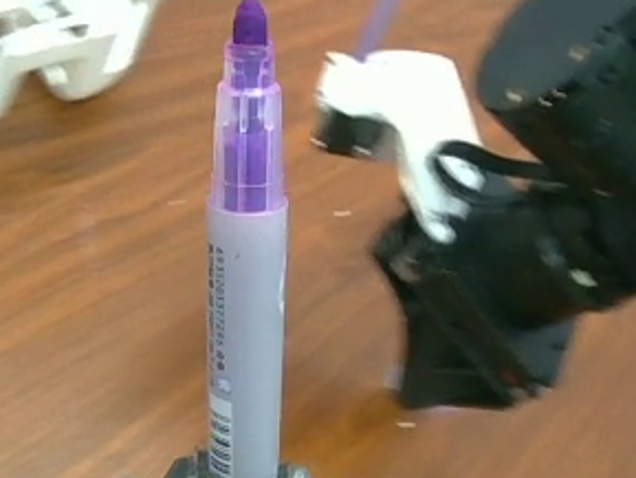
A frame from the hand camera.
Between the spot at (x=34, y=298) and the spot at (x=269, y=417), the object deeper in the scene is the spot at (x=34, y=298).
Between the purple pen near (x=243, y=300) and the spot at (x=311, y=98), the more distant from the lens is the spot at (x=311, y=98).
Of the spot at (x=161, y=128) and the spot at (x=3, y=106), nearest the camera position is the spot at (x=3, y=106).
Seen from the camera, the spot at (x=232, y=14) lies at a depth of 59.8cm.
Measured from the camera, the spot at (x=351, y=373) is 46.0cm away.
